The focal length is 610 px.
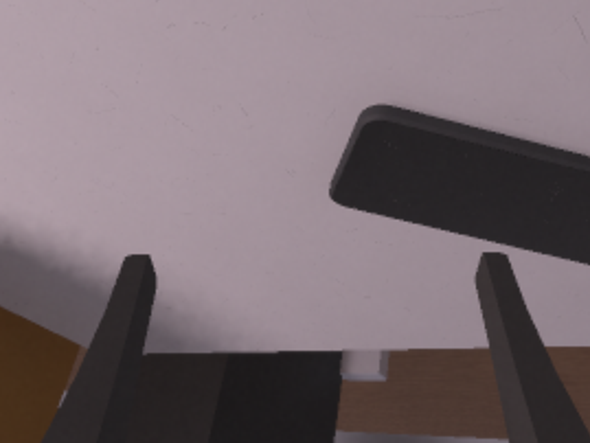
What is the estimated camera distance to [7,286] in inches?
20.19

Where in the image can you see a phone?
(505,187)

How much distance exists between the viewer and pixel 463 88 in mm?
227

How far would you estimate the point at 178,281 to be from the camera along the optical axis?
44.3 cm

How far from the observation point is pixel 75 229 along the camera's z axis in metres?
0.395

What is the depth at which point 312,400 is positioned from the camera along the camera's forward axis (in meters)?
1.745
